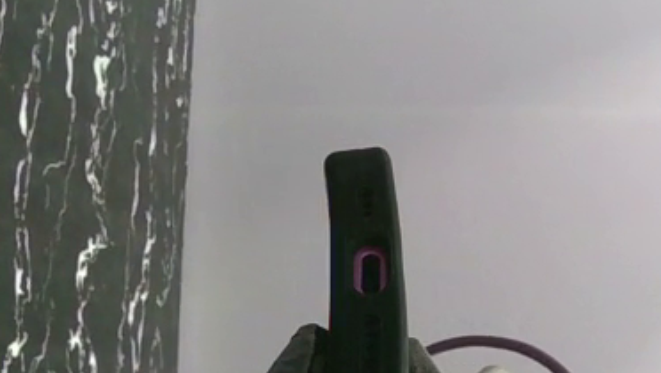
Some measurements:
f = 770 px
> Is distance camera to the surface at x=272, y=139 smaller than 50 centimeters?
nope
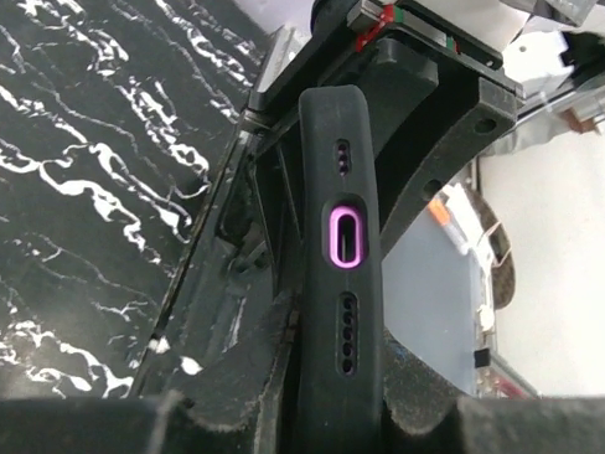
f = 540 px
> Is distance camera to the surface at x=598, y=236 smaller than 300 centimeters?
yep
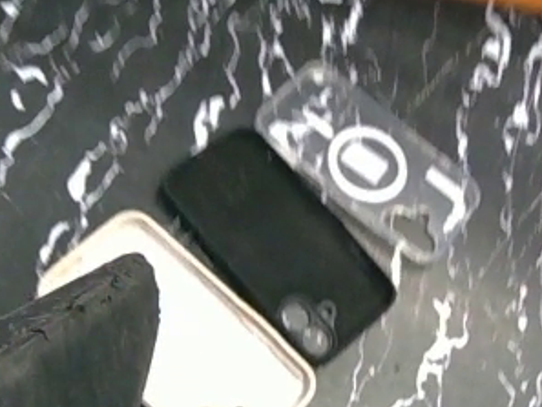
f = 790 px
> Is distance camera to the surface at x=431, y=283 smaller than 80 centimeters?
yep
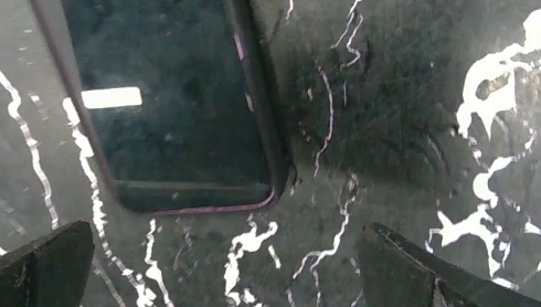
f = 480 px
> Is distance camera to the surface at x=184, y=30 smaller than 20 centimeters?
yep
